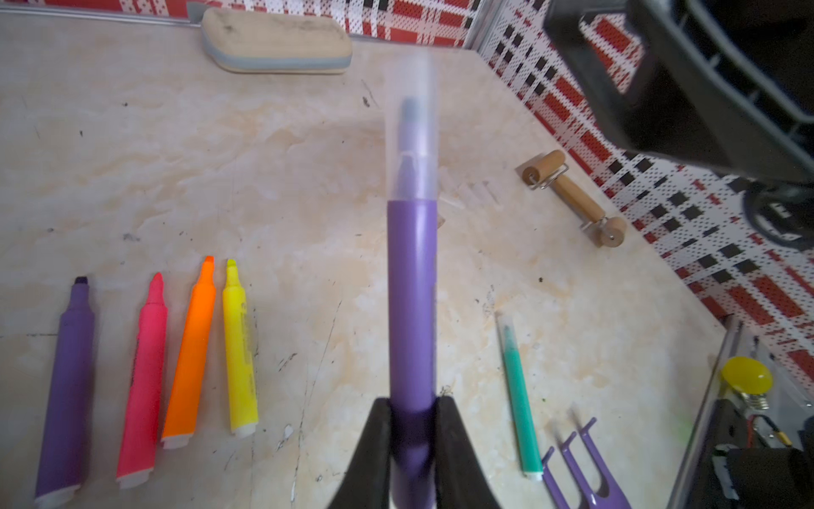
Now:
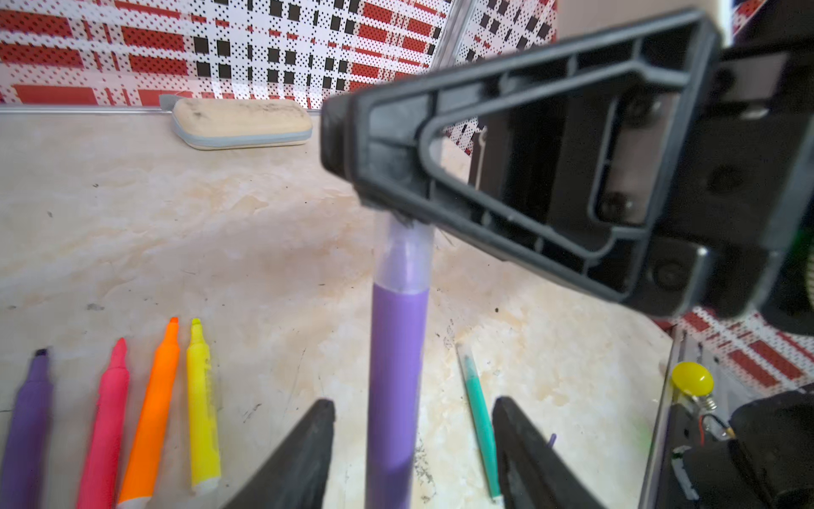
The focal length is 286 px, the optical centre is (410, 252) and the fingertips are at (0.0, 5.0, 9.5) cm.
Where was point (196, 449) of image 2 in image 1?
[234, 392]
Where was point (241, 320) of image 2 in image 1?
[276, 265]
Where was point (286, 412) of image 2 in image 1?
[322, 365]
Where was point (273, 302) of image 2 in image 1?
[308, 249]
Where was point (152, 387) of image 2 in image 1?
[190, 326]
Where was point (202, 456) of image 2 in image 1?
[240, 400]
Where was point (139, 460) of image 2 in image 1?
[180, 397]
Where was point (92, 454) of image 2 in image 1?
[135, 388]
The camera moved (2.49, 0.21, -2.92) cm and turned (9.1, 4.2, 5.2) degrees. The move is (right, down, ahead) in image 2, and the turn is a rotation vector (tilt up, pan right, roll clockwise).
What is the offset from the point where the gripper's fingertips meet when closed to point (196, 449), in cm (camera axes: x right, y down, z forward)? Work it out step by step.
Same point in image 1: (234, 392)
Lens distortion: small, but non-square pixels can throw off triangulation
Depth ≈ 19.4 cm
Right of the camera ≈ -14.7 cm
Down from the camera ≈ 12.6 cm
From the fingertips = (right, down, depth) - fingertips = (-14.7, 12.6, 19.4) - (0.0, 5.0, 9.5) = (-14.7, 7.6, 9.9) cm
Would the fingertips close on that exact spot? no
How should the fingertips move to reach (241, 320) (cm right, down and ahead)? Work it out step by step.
Same point in image 1: (276, 265)
Lens distortion: small
Without the rotation = (276, 265) rotated by (-9.1, -4.2, -5.2) degrees = (250, 327)
Shift in x = 250 - 241 = 9 px, too small to triangulate
Depth ≈ 26.6 cm
Right of the camera ≈ -15.8 cm
Down from the camera ≈ 5.9 cm
From the fingertips = (right, down, depth) - fingertips = (-15.8, 5.9, 26.6) - (0.0, 5.0, 9.5) = (-15.8, 0.9, 17.1) cm
Would the fingertips close on that exact spot? no
